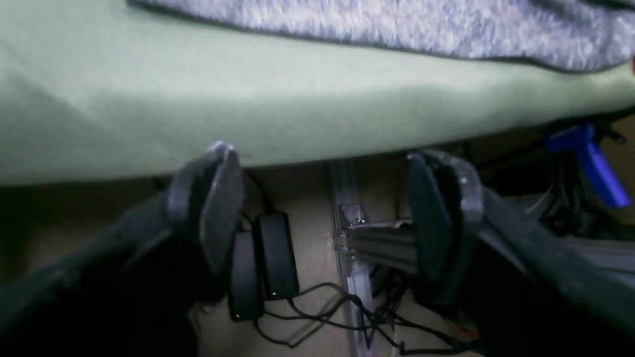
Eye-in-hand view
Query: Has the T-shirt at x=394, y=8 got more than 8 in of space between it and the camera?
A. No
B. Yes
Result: A.
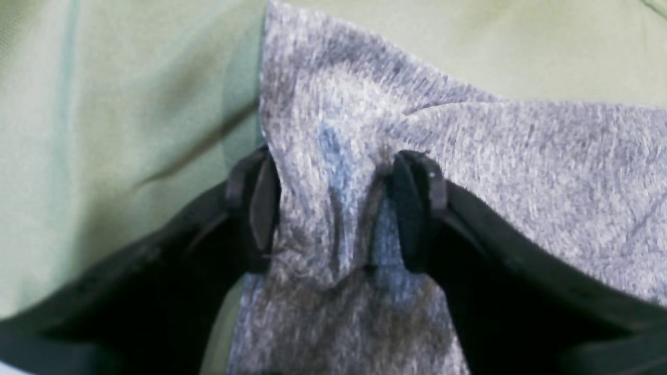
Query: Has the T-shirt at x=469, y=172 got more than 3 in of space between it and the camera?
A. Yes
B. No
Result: A.
